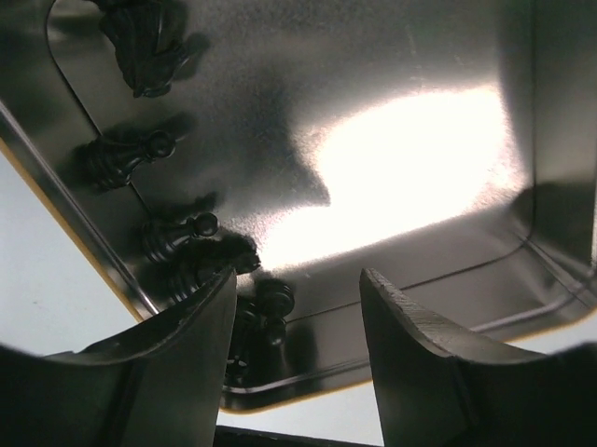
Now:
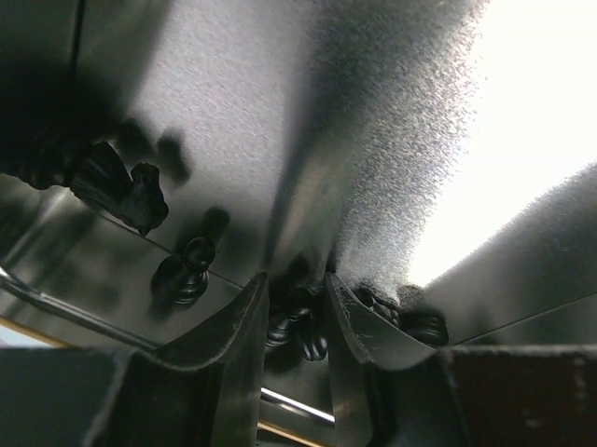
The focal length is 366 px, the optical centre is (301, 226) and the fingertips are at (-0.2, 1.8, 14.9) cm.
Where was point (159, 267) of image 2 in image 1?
[90, 143]
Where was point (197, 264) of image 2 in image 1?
[155, 151]
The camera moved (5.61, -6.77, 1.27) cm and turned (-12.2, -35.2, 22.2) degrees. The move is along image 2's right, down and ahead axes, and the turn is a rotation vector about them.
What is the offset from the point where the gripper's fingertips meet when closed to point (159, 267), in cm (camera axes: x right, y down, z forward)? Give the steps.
Same point in image 1: (90, 143)
Lens distortion: small
With the camera's turn undone = (90, 143) rotated by (12.2, 35.2, -22.2) degrees = (299, 114)
Shift in y = 114 - 267 = -153 px
Pixels from centre = 114 - 226 = -112 px
Depth = (focal length · move down - pixels from centre · move ahead) / shift = (366 · (-6.77) - (-112) · 1.27) / (-153) = (-2477.82 - (-142.24)) / (-153) = -2335.58 / (-153) = 15.3 cm
Right of the camera = (x - centre x) · depth / focal length = (159 - 301) · 15.3 / 366 = -5.9 cm
Down from the camera = (y - centre y) · depth / focal length = (267 - 226) · 15.3 / 366 = 1.7 cm
Offset = (right, down, depth) - fingertips = (-5.9, 1.7, 15.3) - (-0.2, 1.8, 14.9) = (-5.7, -0.1, 0.4) cm
Would closing now pinch that exact spot? no
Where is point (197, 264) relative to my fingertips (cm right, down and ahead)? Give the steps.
Same point in image 1: (155, 151)
Lens distortion: small
With the camera's turn undone = (155, 151) rotated by (12.2, 35.2, -22.2) degrees = (349, 91)
Shift in y = 91 - 264 = -173 px
Pixels from centre = 91 - 226 = -135 px
Depth = (focal length · move down - pixels from centre · move ahead) / shift = (366 · (-6.77) - (-135) · 1.27) / (-173) = (-2477.82 - (-171.45)) / (-173) = -2306.37 / (-173) = 13.3 cm
Right of the camera = (x - centre x) · depth / focal length = (197 - 301) · 13.3 / 366 = -3.8 cm
Down from the camera = (y - centre y) · depth / focal length = (264 - 226) · 13.3 / 366 = 1.4 cm
Offset = (right, down, depth) - fingertips = (-3.8, 1.4, 13.3) - (-0.2, 1.8, 14.9) = (-3.6, -0.4, -1.6) cm
Would closing now pinch that exact spot? maybe
